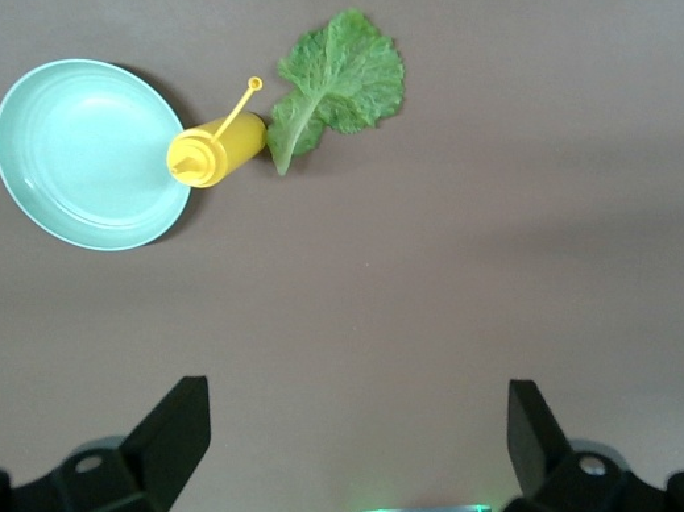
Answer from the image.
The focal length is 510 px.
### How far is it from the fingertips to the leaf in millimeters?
approximately 386 millimetres

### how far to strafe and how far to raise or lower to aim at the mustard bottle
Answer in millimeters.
130 millimetres left; 76 millimetres up

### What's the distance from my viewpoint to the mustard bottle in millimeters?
approximately 404 millimetres

